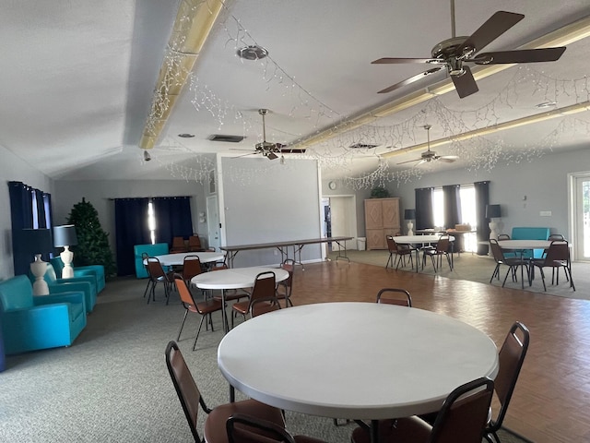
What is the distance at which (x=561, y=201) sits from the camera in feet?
26.1

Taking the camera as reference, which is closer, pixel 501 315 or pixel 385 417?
pixel 385 417

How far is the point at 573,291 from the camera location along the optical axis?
5.37 meters

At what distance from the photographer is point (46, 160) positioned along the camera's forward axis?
596 cm

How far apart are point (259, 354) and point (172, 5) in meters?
2.27

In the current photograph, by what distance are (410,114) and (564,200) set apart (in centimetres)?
486

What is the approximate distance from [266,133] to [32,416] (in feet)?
16.7

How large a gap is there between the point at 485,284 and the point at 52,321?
618cm

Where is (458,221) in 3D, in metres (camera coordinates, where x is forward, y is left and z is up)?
(10.39, -4.70, -0.01)

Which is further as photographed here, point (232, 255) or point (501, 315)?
point (232, 255)

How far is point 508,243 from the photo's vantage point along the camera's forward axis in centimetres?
643

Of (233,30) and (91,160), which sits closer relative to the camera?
(233,30)

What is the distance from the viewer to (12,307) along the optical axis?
3.67 m

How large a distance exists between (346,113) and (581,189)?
239 inches

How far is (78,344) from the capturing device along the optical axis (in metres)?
3.89

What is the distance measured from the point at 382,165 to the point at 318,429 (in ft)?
30.8

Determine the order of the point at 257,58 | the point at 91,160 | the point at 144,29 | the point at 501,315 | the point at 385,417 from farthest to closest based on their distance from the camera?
the point at 91,160
the point at 501,315
the point at 257,58
the point at 144,29
the point at 385,417

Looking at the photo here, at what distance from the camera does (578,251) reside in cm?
800

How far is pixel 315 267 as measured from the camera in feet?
28.7

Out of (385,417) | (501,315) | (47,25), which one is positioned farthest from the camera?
(501,315)

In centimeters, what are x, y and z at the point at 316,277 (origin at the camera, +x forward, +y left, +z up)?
(740, -44, -114)

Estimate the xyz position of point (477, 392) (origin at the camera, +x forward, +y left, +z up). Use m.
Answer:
(1.15, -0.58, -0.54)

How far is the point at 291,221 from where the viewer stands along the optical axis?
9.12 metres
